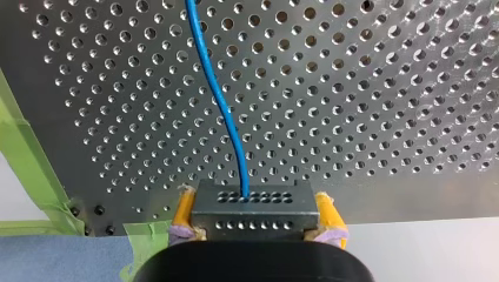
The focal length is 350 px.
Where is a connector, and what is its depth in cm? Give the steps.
Location: (253, 214)
Endpoints: (192, 209), (317, 209)
Size in pixels = 317 - 192 = 125 px
True size ≈ 4.1 cm
Distance = focal length * true size / size in pixels = 350 * 4.1 / 125 = 11.5 cm
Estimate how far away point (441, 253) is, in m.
0.400
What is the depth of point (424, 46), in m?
0.263
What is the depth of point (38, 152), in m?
0.343
